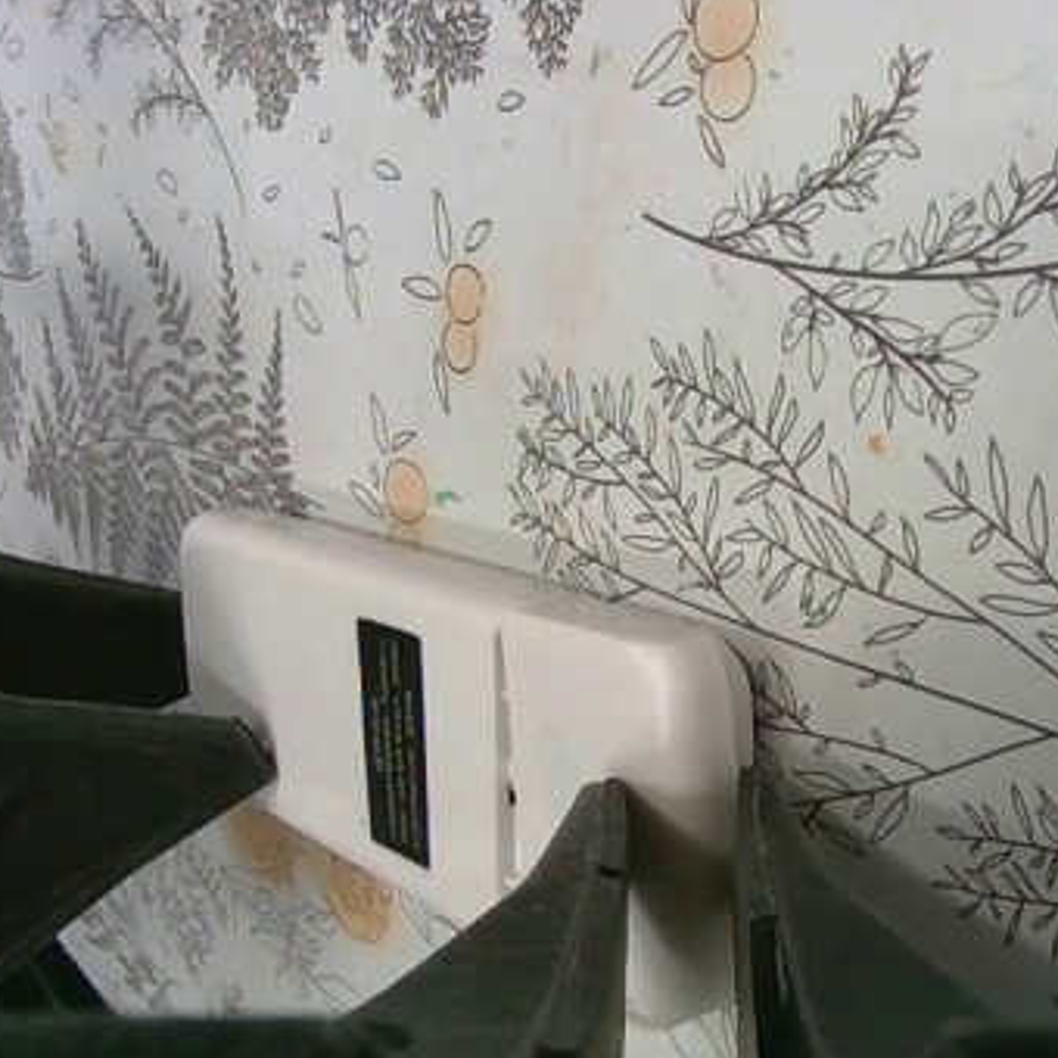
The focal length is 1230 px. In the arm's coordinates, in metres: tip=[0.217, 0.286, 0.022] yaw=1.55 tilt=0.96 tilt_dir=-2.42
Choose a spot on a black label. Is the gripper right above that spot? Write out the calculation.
Black label: pixel (393, 655)
Spot straight below the gripper: (689, 811)
Offset right in the picture: about -0.055 m
Offset up in the picture: about 0.012 m
Picture right, in the arm's axes = (cos(yaw), sin(yaw)) = (cos(1.55), sin(1.55)) = (0.021, 1.000)
Picture up, in the arm's axes = (-sin(yaw), cos(yaw)) = (-1.000, 0.021)
Move = offset right * picture right + offset up * picture up = -0.055 * (0.021, 1.000) + 0.012 * (-1.000, 0.021) = (-0.013, -0.055) m
New position = tip + move = (0.217, 0.286) + (-0.013, -0.055) = (0.204, 0.231) m
Length of the move = sqrt((-0.013)^2 + (-0.055)^2) = 0.057 m
Lined up (within 0.02 m)? 0.057 >= 0.02, so no
